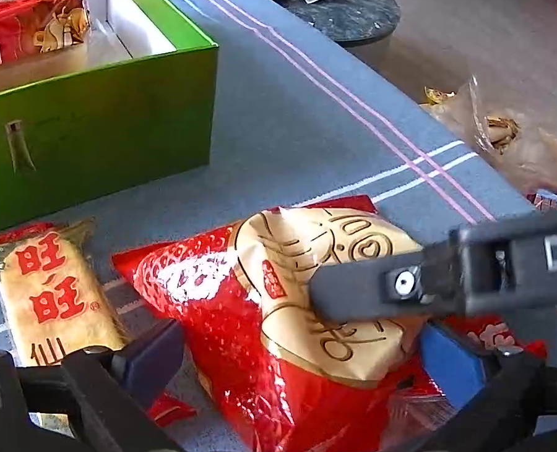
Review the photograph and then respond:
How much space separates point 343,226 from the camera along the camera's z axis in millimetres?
151

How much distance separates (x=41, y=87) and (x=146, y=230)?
0.079 metres

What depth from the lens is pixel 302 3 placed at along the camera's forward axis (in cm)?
89.4

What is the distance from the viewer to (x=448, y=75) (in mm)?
1661

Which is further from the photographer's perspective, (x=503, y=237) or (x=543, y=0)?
(x=543, y=0)

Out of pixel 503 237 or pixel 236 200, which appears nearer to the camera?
pixel 503 237

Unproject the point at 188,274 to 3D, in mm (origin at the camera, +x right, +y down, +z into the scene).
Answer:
(-28, 15, 142)

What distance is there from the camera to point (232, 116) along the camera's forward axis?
0.270m

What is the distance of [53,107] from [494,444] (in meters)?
0.180

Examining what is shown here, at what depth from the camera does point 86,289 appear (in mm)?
145

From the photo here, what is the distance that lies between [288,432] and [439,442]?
5.6 centimetres

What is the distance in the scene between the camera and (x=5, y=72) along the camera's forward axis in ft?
0.766

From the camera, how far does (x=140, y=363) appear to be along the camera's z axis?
10.5 cm

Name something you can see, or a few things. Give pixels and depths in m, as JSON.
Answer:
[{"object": "grey cloth", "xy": [329, 102], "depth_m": 0.297}, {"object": "small rice-cracker pack", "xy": [57, 294], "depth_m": 0.142}, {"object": "large red snack bag", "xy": [273, 331], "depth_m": 0.121}, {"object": "green box", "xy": [13, 151], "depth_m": 0.166}]

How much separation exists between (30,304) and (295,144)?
0.558 ft

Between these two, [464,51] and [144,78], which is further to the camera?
[464,51]

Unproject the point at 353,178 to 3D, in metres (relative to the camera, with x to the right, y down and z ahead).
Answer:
(0.041, -0.026, 0.249)

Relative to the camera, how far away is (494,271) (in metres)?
0.081
